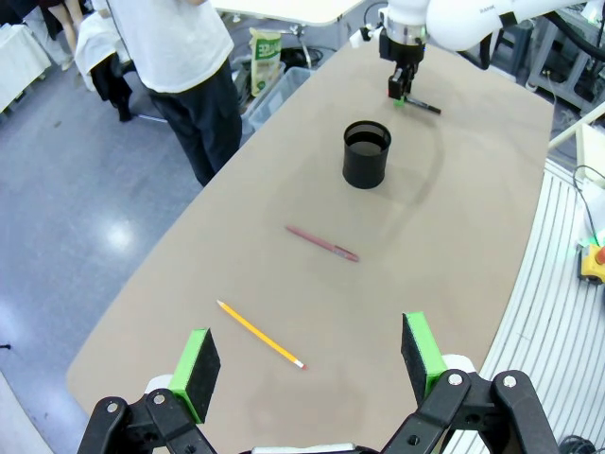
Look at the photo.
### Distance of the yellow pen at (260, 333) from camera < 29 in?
Yes.

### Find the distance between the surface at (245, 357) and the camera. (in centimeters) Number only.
51.6

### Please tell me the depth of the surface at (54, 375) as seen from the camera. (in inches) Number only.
55.0

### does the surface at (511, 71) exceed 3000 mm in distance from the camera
No.

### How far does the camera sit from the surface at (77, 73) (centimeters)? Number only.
263.5

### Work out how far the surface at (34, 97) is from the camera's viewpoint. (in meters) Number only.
2.578

